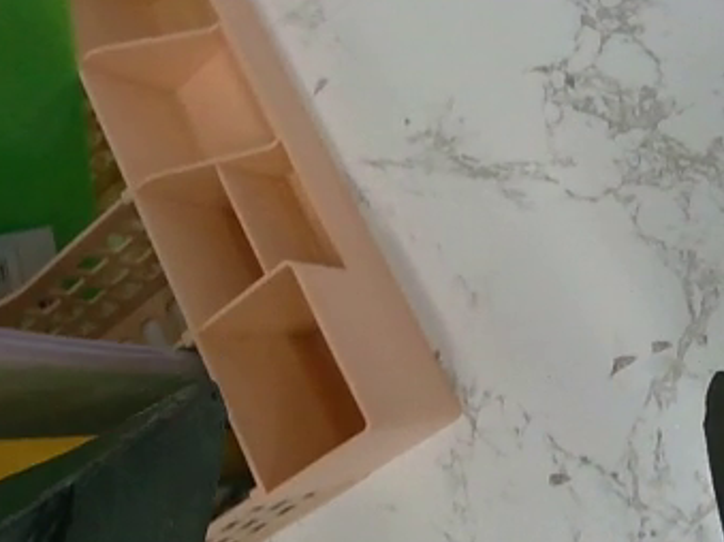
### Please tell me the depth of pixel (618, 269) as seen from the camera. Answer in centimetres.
37.9 cm

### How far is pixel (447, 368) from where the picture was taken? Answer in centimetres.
42.2 cm

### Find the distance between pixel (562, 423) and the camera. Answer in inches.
15.3 in

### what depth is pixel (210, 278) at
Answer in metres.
0.422 m

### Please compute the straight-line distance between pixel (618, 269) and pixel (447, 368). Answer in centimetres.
10.0 cm

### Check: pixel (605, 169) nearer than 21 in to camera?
yes

